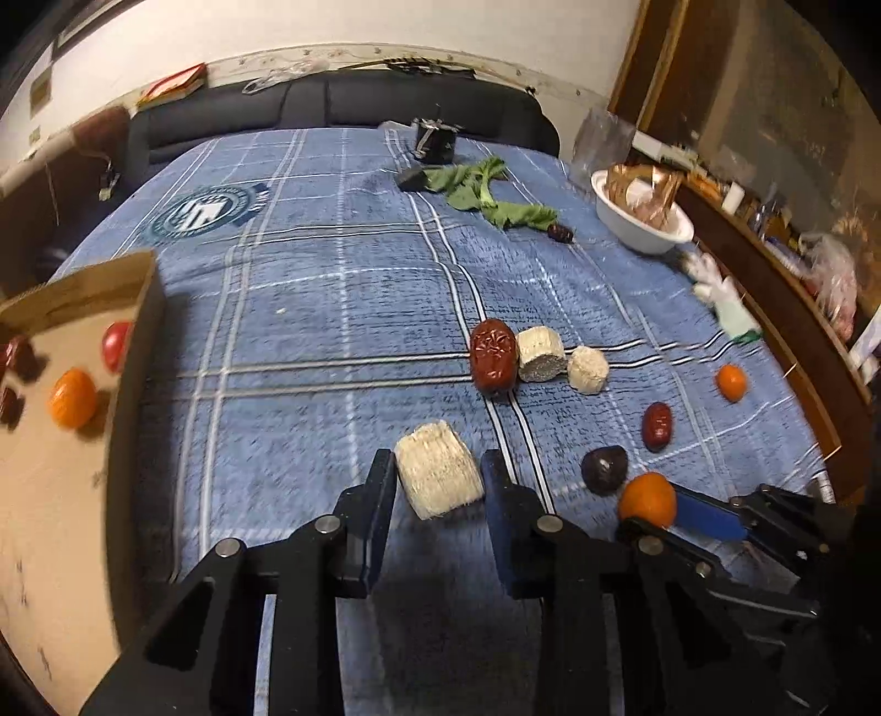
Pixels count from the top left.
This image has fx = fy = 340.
<question>A vertical partition drawn in the image halfway between the pale ridged cylinder chunk and the round crest emblem splits the picture in two. Which part holds the pale ridged cylinder chunk: right or left?</question>
<answer>Right.</answer>
<question>Using pixel coordinates with the origin at the top-left corner, does the pale ridged cylinder chunk have a larger x value than the round crest emblem?</question>
<answer>Yes.</answer>
<question>Someone says the pale ridged cylinder chunk is nearer to the camera than the round crest emblem. Are they right?</question>
<answer>Yes.</answer>
